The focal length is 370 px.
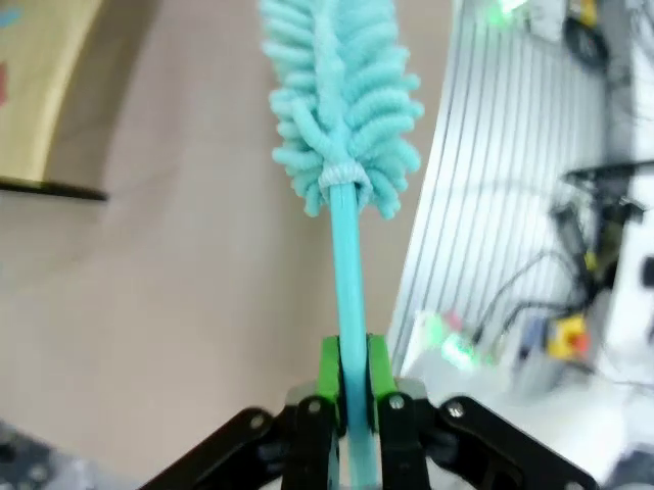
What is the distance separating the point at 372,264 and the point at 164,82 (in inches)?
14.16

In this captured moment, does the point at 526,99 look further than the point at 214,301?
Yes

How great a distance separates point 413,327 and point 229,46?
1.733ft

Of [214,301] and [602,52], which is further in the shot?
[602,52]

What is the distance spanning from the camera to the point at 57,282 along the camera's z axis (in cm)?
40.3

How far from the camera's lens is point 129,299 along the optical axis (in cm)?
42.3

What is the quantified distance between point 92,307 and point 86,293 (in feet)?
0.067

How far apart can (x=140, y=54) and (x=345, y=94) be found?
1.405 feet

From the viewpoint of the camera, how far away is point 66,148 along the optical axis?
0.393 m

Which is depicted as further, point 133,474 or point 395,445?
point 133,474

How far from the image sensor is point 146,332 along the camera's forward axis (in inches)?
16.92

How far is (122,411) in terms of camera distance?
42.9 centimetres

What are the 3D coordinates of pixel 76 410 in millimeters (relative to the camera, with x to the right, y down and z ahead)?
(-374, 234, 417)

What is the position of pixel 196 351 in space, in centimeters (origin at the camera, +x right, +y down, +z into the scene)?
(-17.2, 12.8, 44.3)

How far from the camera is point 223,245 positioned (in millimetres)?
438

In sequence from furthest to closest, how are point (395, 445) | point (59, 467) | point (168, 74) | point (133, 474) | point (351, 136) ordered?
point (59, 467) > point (133, 474) > point (168, 74) > point (351, 136) > point (395, 445)

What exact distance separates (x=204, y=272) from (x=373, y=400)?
36.3 cm

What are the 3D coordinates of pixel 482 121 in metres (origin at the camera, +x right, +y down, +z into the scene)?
(0.285, -0.244, 0.631)

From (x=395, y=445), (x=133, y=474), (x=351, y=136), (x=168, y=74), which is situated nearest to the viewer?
(x=395, y=445)

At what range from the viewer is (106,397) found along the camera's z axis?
16.72 inches

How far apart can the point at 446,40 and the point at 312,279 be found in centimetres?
38.8

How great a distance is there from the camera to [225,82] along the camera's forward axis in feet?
1.378

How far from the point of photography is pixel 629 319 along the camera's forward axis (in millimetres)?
604
